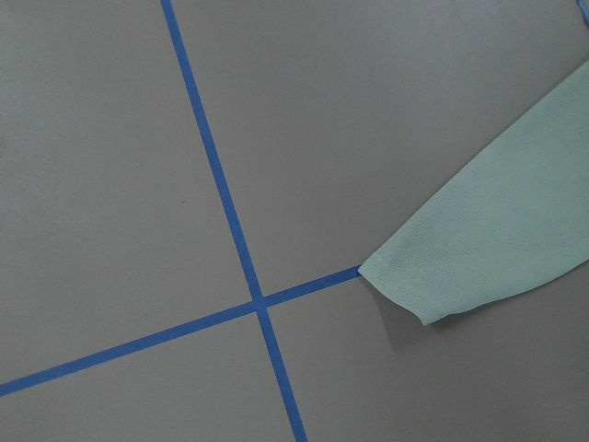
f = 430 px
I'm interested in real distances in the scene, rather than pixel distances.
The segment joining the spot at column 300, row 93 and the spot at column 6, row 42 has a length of twelve inches.
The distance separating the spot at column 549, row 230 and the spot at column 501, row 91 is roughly six inches.
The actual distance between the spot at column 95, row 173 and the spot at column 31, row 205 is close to three inches.
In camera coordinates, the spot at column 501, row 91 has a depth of seventeen inches.
